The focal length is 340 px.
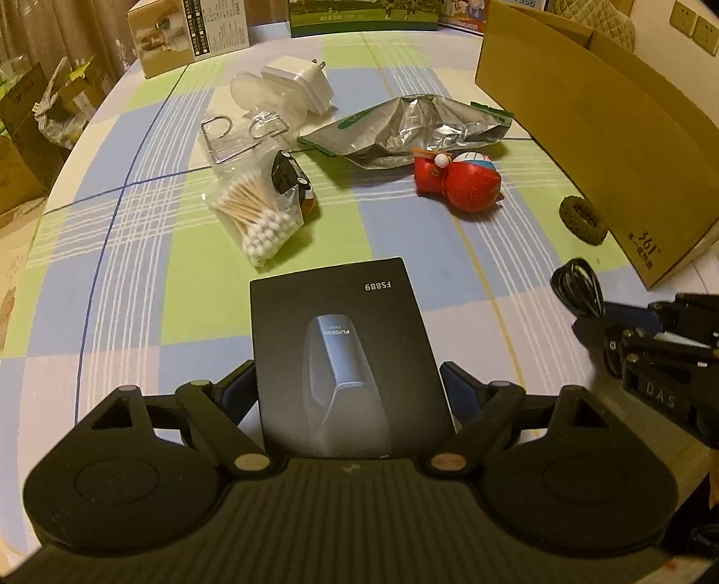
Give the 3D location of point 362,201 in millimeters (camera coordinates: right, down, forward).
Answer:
(8, -65, 250)

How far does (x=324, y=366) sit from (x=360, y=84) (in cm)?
34.7

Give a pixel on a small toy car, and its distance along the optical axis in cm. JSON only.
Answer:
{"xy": [290, 178], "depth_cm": 22.9}

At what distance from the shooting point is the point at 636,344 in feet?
0.44

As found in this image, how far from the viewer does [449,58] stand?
0.41m

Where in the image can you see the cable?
(580, 288)

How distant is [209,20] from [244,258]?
1.402 ft

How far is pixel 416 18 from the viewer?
0.45 m

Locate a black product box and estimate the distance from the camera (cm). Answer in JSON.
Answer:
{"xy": [344, 355], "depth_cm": 13.4}

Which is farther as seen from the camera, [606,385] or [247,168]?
[247,168]

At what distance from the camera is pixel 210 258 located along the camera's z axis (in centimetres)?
22.3

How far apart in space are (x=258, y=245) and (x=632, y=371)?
0.23 m

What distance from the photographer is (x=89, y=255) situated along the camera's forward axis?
0.23 meters

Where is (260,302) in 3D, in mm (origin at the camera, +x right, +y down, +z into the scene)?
(-42, 7, 151)

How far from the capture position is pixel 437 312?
20.3 centimetres

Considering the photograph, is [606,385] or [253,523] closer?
[253,523]

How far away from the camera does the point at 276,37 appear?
444mm

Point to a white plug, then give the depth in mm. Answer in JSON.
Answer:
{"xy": [301, 85], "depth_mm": 257}

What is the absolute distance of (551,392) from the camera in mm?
173

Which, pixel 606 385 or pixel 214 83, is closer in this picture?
pixel 606 385

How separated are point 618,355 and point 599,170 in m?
0.18
